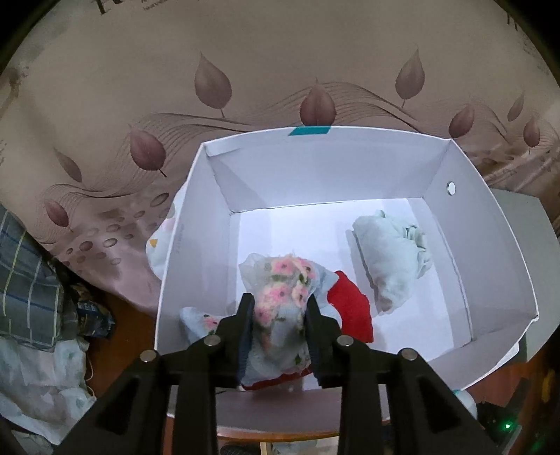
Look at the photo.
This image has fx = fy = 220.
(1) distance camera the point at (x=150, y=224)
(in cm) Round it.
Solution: It's roughly 40 cm from the lens.
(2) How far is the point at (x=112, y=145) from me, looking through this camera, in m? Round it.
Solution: About 0.25 m from the camera.
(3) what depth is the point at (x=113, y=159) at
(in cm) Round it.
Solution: 27 cm or so.
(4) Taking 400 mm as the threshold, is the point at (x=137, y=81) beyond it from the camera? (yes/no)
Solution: No
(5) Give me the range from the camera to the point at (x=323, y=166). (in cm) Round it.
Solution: Approximately 22 cm.
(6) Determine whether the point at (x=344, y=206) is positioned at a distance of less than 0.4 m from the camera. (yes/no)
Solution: Yes
